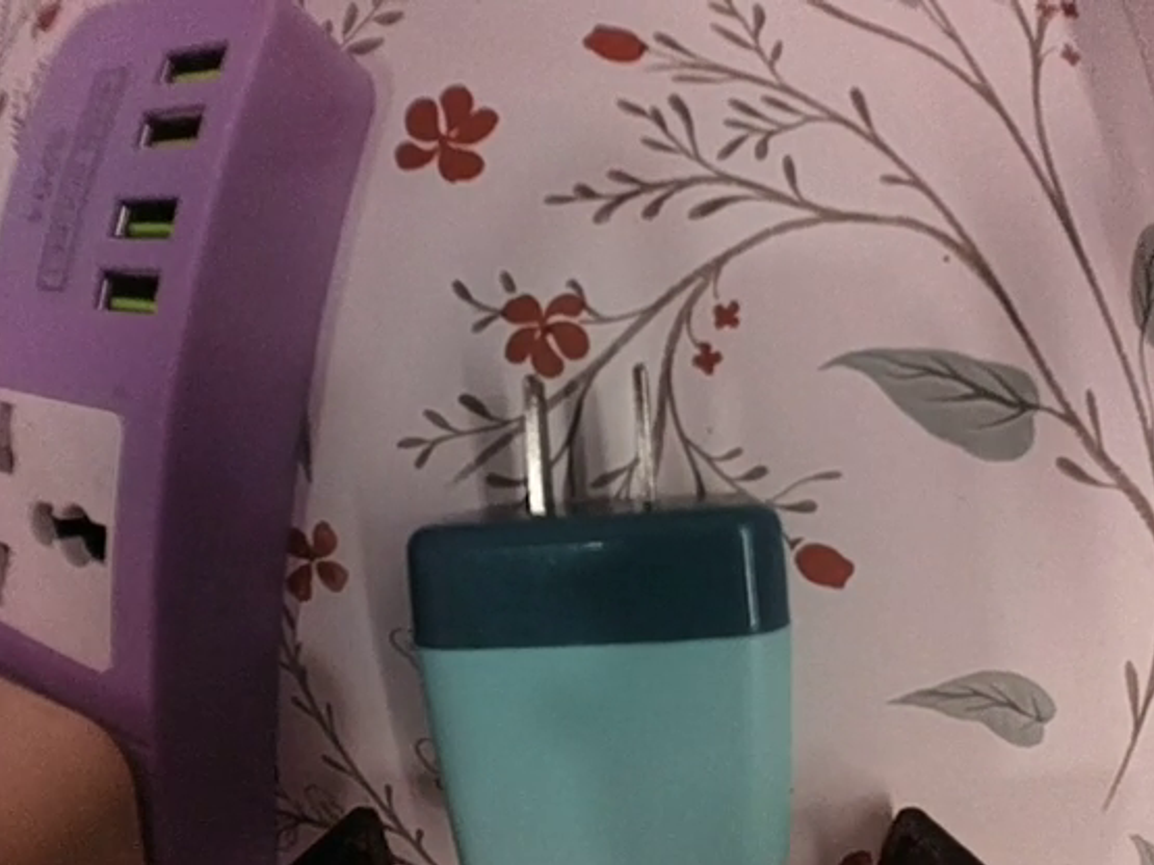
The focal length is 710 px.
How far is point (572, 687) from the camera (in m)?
0.070
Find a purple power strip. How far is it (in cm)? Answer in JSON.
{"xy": [194, 136], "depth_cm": 7.2}
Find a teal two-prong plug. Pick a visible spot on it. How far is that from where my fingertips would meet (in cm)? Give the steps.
Where the fingertips would meet: at (636, 856), depth ≈ 9.3 cm
Teal two-prong plug: at (601, 643), depth ≈ 7.0 cm
Forward = object depth − fingertip depth = 7.0 − 9.3 = -2.3 cm
Right of the fingertips ≈ -0.4 cm
Down from the fingertips ≈ -3.7 cm
Total distance = √(forward² + right² + down²) = √((-2.3)² + (-0.4)² + (-3.7)²) = 4.4 cm
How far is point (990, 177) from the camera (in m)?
0.089
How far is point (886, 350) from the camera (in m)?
0.092
